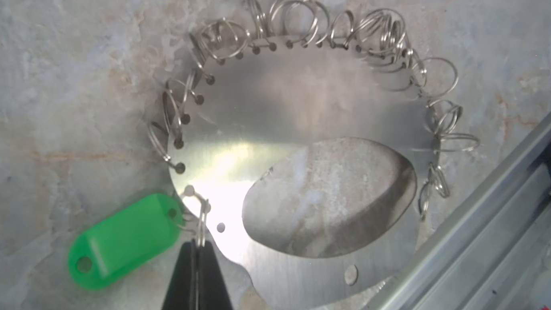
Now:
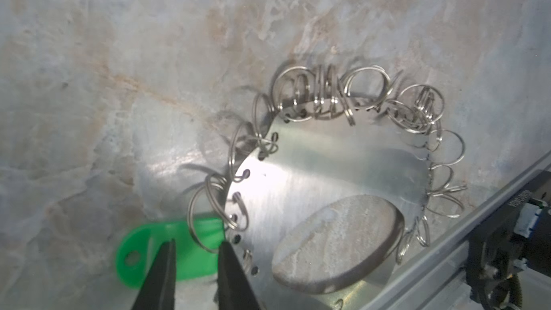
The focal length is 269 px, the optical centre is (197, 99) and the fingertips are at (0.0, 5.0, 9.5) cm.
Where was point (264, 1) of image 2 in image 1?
[159, 39]
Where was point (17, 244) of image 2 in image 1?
[13, 307]
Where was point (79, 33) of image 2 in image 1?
[6, 136]
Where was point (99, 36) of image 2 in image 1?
[23, 132]
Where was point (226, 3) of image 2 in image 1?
[122, 58]
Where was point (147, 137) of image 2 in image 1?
[91, 192]
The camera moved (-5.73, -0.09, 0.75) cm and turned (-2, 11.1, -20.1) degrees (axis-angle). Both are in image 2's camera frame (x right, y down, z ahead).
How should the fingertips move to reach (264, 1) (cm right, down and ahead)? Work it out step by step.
In image 1: (159, 39)
Lens distortion: small
Corrected for the turn = (159, 39) rotated by (2, -11.1, 20.1) degrees = (130, 7)
Shift in x = 130 - 264 = -134 px
Pixels from centre = 130 - 197 = -67 px
Depth = (focal length * move right - pixels from centre * move ahead) / shift = (269 * (-5.73) - (-67) * 0.75) / (-134) = (-1541.37 - (-50.25)) / (-134) = -1491.12 / (-134) = 11.1 cm
Right of the camera ~ 2.8 cm
Down from the camera ~ -3.8 cm
From the fingertips = (right, down, depth) - fingertips = (2.8, -3.8, 11.1) - (0.0, 5.0, 9.5) = (2.8, -8.8, 1.6) cm
Between the fingers? no
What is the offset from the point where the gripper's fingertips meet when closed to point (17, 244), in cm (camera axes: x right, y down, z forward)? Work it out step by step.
In image 1: (13, 307)
Lens distortion: small
Corrected for the turn = (13, 307) rotated by (2, -11.1, 20.1) degrees = (-145, 234)
Shift in x = -145 - 17 = -162 px
Pixels from centre = -145 - 197 = -342 px
Depth = (focal length * move right - pixels from centre * move ahead) / shift = (269 * (-5.73) - (-342) * 0.75) / (-162) = (-1541.37 - (-256.5)) / (-162) = -1284.87 / (-162) = 7.9 cm
Right of the camera ~ -5.3 cm
Down from the camera ~ 4.0 cm
From the fingertips = (right, down, depth) - fingertips = (-5.3, 4.0, 7.9) - (0.0, 5.0, 9.5) = (-5.3, -1.0, -1.6) cm
Between the fingers? no
